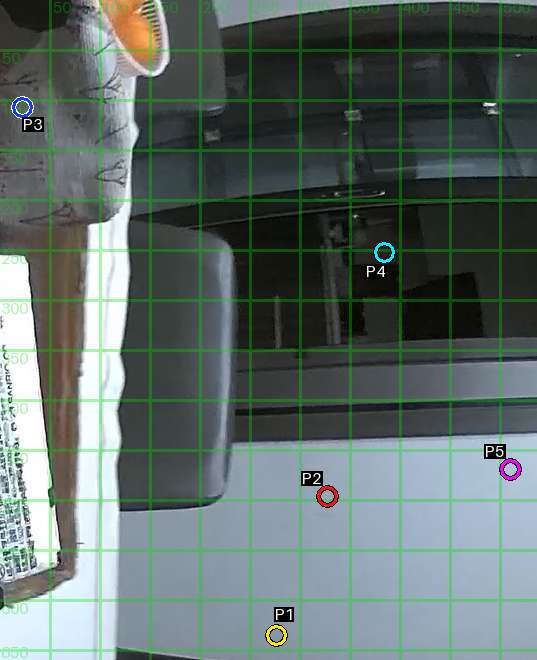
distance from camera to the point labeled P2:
1.28 m.
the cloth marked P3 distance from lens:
0.15 m.
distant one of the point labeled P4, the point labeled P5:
The point labeled P4.
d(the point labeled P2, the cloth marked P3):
1.25 m.
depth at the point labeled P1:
1.19 m.
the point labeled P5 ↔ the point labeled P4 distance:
2.79 m.
